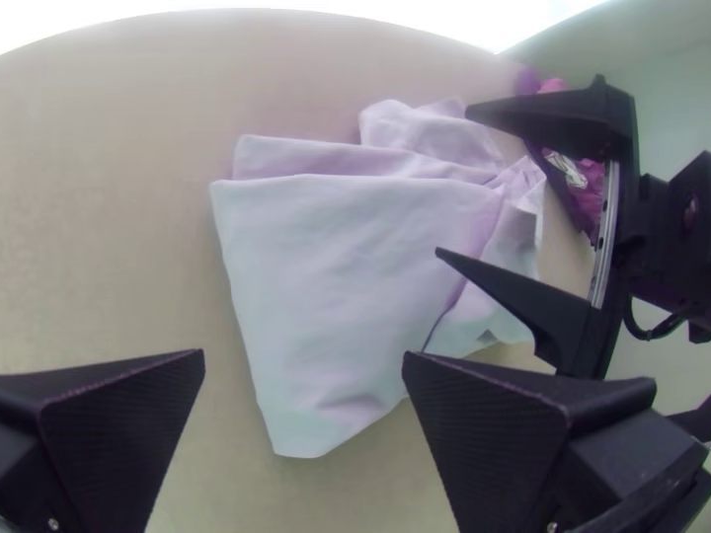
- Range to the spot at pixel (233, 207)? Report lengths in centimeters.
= 17.6
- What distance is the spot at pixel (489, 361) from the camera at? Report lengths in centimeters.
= 34.5
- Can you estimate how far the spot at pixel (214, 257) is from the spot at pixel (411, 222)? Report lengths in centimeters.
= 12.6
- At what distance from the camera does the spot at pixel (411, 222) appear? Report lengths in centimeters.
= 21.6
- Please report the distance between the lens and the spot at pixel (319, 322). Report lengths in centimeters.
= 18.7
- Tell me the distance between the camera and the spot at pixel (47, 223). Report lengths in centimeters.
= 13.8
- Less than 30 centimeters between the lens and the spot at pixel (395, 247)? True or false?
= true
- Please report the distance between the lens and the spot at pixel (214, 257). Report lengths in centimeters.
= 19.8
